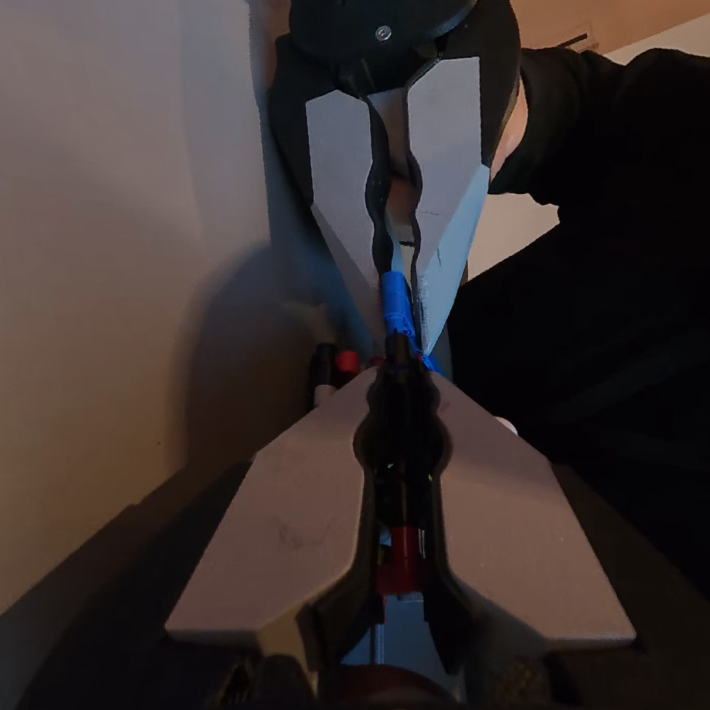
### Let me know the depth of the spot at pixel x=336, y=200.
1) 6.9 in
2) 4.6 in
1

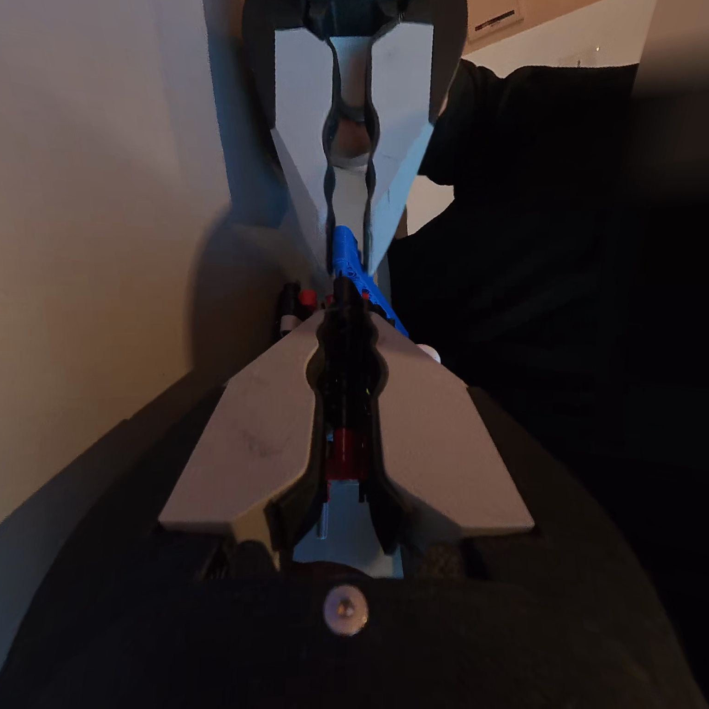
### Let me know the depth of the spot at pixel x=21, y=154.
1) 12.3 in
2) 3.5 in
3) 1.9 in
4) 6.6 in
2

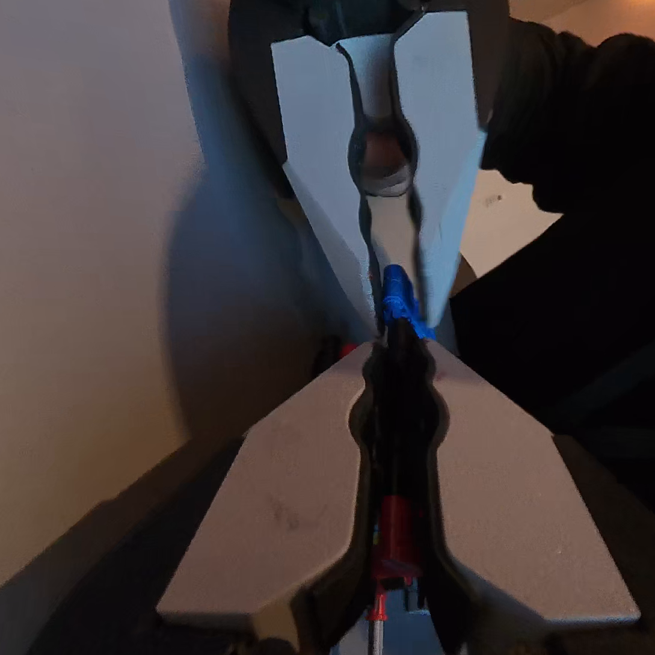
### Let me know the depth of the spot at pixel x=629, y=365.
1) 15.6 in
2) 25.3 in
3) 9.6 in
3

